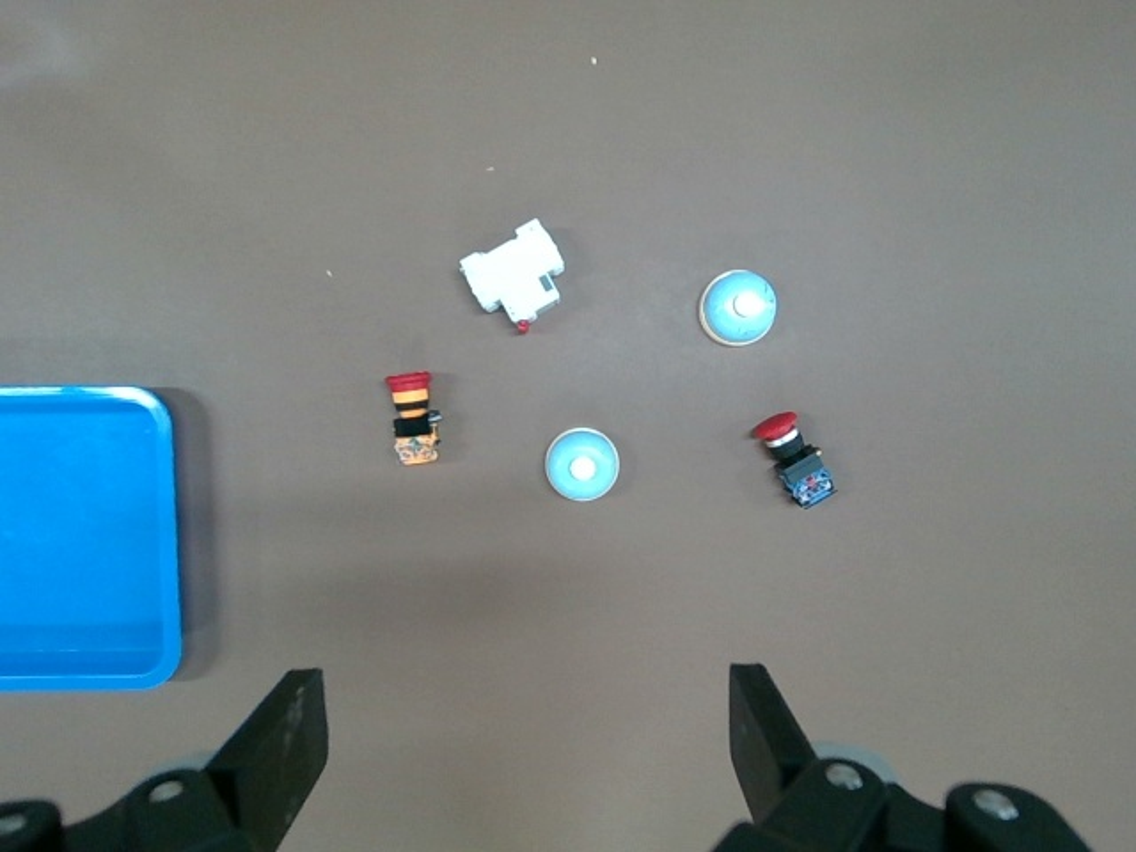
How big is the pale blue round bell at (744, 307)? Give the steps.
Actual span: about 6.3 cm
Edges: (700, 307), (776, 307)
Apparent span = 776 - 700 = 76 px
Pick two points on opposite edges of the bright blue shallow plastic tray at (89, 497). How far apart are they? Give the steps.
Actual span: about 25.8 cm
Edges: (90, 387), (90, 687)
Apparent span = 687 - 387 = 300 px
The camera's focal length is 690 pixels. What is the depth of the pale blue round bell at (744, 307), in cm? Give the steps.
Depth = focal length * actual span / apparent span = 690 * 6.3 / 76 = 57.2 cm
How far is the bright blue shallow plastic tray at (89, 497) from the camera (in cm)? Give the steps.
Depth = focal length * actual span / apparent span = 690 * 25.8 / 300 = 59.3 cm
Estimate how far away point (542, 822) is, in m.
0.62
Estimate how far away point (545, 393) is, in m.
0.60
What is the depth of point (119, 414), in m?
0.60
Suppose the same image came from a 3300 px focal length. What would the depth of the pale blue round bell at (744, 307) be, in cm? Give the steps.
Depth = focal length * actual span / apparent span = 3300 * 6.3 / 76 = 273.6 cm
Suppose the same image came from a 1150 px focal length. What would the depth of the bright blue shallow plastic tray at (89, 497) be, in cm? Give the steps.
Depth = focal length * actual span / apparent span = 1150 * 25.8 / 300 = 98.9 cm
